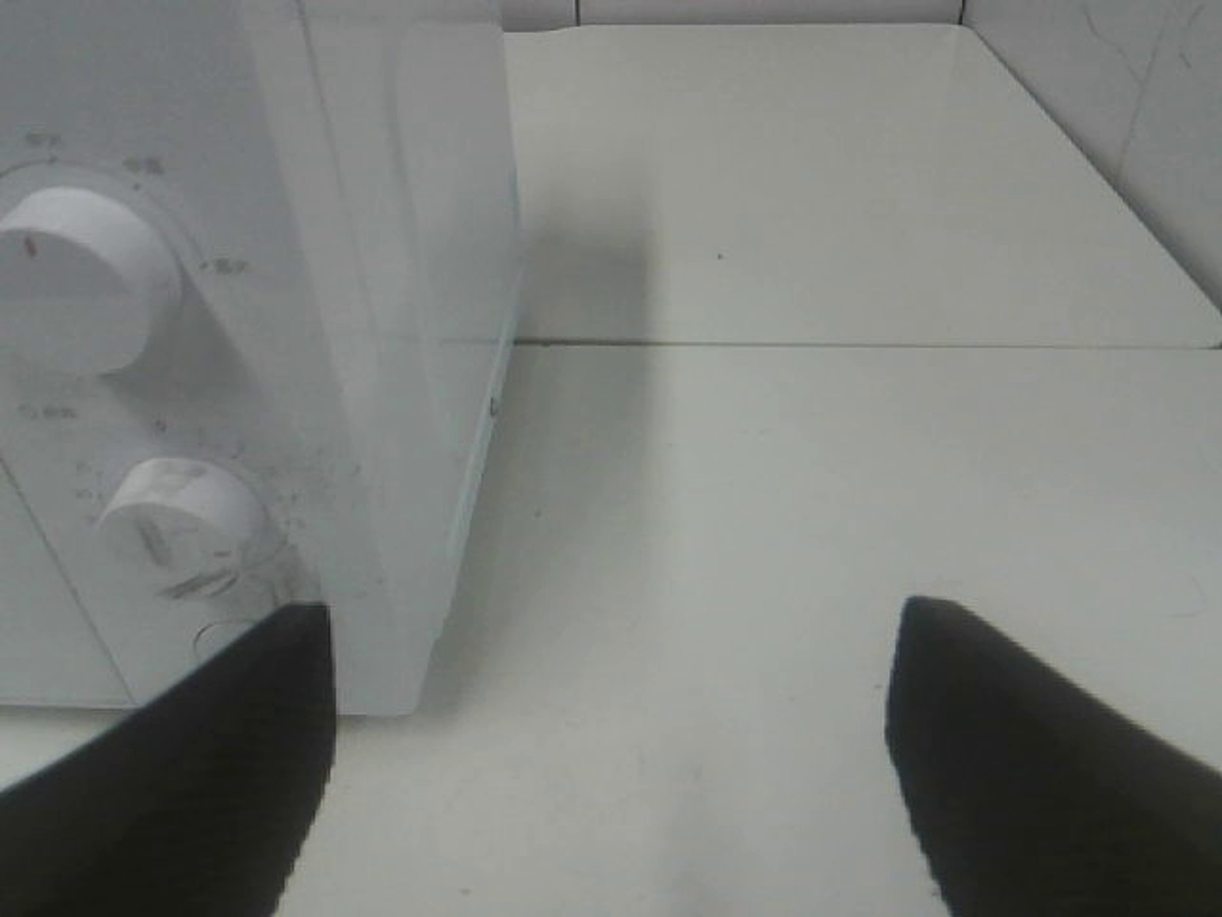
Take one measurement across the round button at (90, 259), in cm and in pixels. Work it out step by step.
Physical size ≈ 3.8 cm
Edge pixels: (90, 191), (90, 373)
Size in pixels = 373 - 191 = 182 px
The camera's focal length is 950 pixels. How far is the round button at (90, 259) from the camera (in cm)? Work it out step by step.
Depth = focal length · physical size / size in pixels = 950 · 3.8 / 182 = 19.8 cm
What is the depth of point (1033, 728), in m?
0.087
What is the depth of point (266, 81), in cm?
19.0
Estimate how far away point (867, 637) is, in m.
0.360
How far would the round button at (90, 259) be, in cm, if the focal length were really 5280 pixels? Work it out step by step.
Depth = focal length · physical size / size in pixels = 5280 · 3.8 / 182 = 110.2 cm
